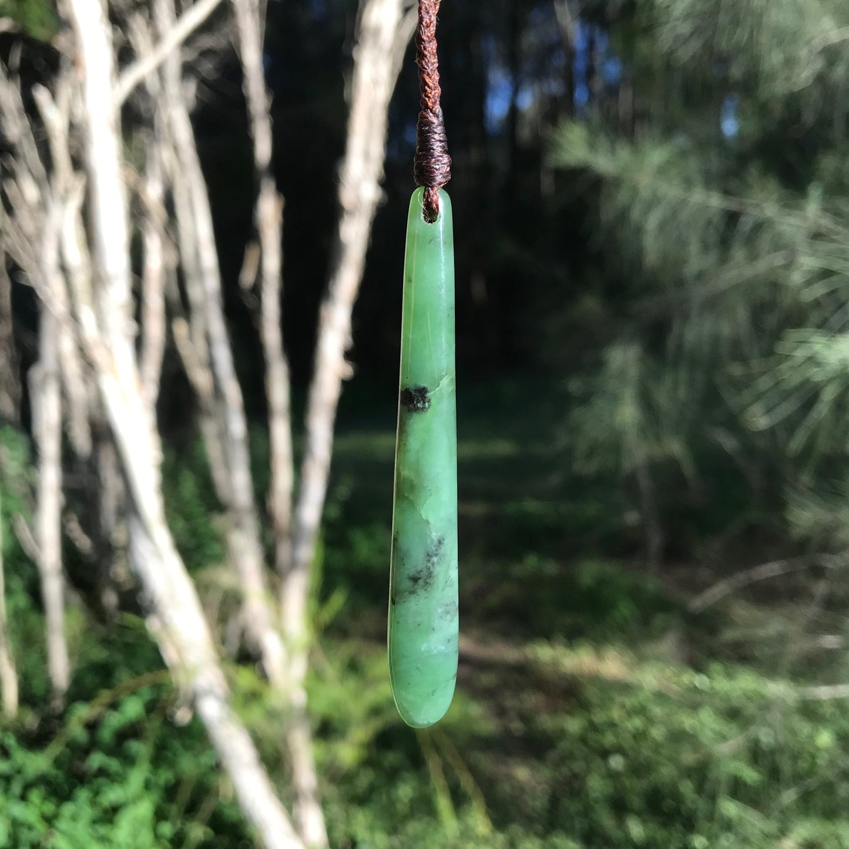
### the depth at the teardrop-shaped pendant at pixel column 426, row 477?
0.146 m

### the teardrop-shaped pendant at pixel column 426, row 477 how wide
0.008 m

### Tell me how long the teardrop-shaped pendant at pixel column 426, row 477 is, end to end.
0.075 m

